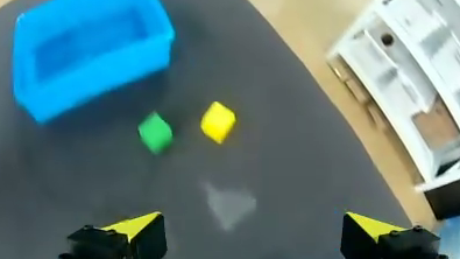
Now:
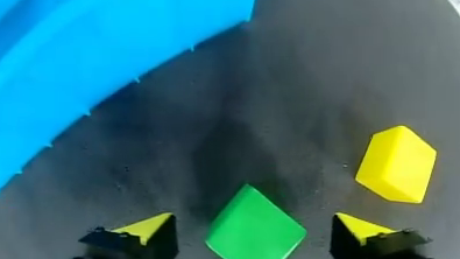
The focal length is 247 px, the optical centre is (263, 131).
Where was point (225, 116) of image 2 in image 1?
[152, 101]
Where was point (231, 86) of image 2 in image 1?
[156, 92]
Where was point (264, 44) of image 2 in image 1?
[171, 78]
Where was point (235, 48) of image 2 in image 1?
[160, 79]
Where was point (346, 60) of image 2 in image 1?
[202, 85]
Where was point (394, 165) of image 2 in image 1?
[206, 116]
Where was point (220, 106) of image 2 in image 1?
[151, 98]
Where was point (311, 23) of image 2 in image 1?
[191, 71]
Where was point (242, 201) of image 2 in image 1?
[151, 119]
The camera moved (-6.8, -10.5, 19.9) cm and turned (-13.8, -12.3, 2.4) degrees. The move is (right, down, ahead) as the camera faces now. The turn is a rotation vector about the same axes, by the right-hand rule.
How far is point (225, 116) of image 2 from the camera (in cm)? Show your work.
Match in image 1: (152, 101)
Lens distortion: too large to triangulate
Depth by eye ≈ 12.3 cm
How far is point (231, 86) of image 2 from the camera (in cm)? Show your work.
Match in image 1: (156, 92)
Lens distortion: too large to triangulate
Depth by eye ≈ 12.5 cm
